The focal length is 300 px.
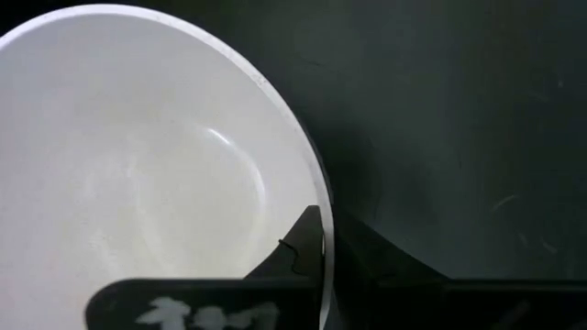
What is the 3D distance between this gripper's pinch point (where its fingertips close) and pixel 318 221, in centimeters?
2.1

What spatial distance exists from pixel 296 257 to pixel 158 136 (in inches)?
4.37

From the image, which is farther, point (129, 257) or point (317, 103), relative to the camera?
point (317, 103)

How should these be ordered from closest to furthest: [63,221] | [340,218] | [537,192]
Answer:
[340,218] < [63,221] < [537,192]

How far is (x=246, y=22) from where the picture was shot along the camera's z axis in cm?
19.2

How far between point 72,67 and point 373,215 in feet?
0.564

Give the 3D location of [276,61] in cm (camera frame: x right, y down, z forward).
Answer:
(-1.3, -6.9, 19.2)

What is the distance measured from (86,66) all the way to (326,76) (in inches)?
4.98

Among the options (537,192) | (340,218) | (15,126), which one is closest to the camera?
(340,218)

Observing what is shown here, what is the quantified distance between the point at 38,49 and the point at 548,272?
0.892 ft

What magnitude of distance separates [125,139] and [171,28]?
2.82 inches

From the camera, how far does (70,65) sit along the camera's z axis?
11.8cm

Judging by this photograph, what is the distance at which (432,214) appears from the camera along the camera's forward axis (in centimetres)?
18.4

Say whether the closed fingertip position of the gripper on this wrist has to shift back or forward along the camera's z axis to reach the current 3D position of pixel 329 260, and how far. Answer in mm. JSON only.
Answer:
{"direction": "back", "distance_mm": 21}

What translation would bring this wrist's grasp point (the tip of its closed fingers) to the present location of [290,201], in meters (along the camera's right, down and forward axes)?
(-0.013, -0.003, 0.023)

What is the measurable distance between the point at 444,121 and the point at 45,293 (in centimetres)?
22.9

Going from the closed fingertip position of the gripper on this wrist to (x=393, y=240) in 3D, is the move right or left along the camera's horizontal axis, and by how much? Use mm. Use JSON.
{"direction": "right", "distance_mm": 52}

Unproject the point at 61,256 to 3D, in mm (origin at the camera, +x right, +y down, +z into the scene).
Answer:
(-114, 43, 142)

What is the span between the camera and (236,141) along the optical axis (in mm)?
143

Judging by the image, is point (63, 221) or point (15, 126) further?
point (63, 221)

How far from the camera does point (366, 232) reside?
0.263 ft

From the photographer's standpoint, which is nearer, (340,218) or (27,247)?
(340,218)

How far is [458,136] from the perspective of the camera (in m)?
0.178

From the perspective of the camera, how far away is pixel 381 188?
18.7 cm

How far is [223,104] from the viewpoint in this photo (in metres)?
0.129

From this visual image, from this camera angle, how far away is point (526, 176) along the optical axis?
17.0 cm

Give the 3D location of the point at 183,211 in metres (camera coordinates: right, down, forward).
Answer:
(-0.058, 0.023, 0.152)
